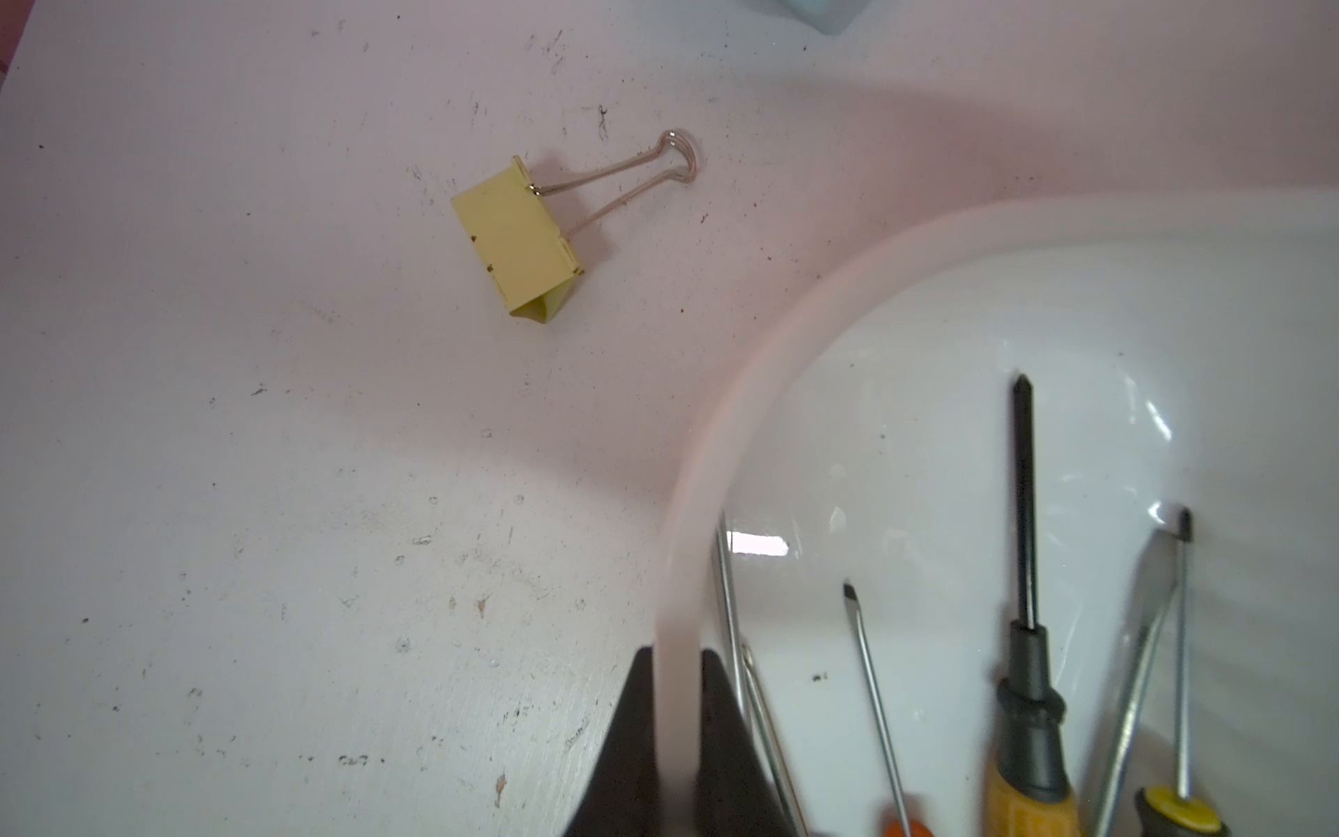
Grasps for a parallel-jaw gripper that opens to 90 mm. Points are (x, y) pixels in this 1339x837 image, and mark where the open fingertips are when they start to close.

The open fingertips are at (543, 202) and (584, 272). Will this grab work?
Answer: No

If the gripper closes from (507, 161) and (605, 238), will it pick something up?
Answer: No

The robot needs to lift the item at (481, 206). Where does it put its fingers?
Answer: [[547, 361], [551, 156]]

